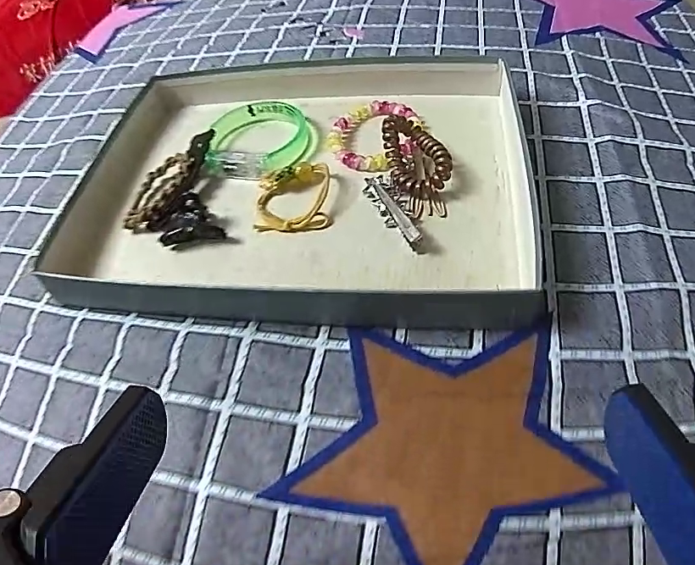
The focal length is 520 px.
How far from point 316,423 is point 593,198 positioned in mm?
215

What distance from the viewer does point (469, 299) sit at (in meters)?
0.235

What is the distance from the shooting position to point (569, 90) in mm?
363

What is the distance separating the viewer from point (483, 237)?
0.291 metres

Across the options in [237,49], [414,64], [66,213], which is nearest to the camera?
[66,213]

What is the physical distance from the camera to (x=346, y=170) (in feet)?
1.106

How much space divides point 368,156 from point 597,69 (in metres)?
0.226

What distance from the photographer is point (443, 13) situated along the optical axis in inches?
18.35

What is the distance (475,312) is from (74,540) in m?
0.206

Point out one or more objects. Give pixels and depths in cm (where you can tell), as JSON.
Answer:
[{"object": "green bangle", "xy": [267, 140]}, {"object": "orange star", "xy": [453, 449], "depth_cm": 22.5}, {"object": "shallow grey tray", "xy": [297, 296], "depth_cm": 25.1}]

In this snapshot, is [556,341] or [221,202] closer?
[556,341]

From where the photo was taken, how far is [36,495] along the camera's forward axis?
0.234ft

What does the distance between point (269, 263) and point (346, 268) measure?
0.046 meters

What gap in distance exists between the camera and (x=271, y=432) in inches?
9.53

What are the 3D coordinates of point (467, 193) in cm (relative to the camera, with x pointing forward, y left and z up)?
(31.2, -7.4, 5.5)

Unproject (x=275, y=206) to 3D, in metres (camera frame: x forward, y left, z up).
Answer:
(0.326, 0.046, 0.048)

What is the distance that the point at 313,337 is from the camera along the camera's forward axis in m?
0.271

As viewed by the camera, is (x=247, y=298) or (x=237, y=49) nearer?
(x=247, y=298)
